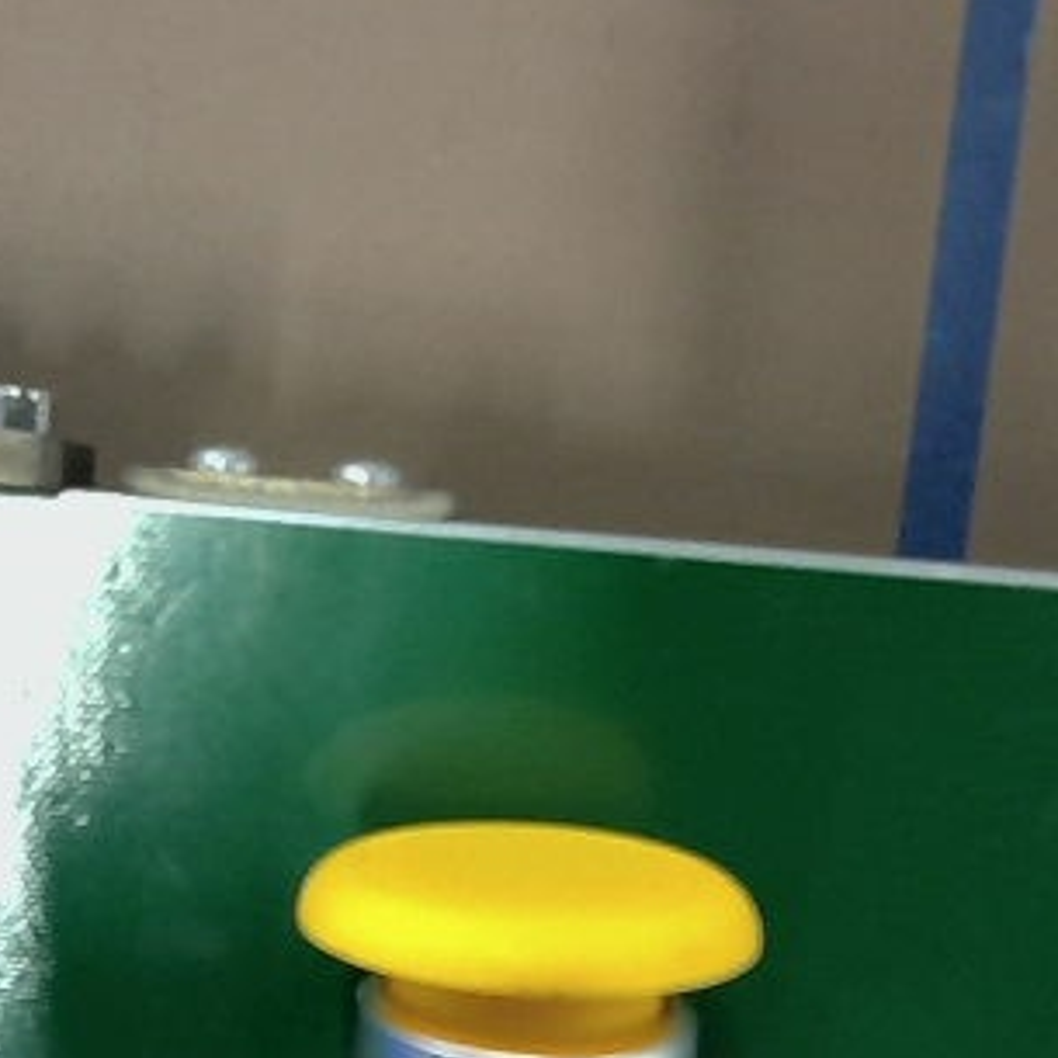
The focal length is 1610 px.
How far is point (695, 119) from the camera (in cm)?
22.5
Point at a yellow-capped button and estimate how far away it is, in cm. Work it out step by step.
Location: (515, 938)
Edge pixels: (310, 938), (761, 938)
Size in pixels = 761 − 310 = 451 px
Real size ≈ 3.9 cm
Distance = focal length × real size / size in pixels = 1610 × 3.9 / 451 = 13.9 cm
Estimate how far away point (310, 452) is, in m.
0.226
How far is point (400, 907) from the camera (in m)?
0.136
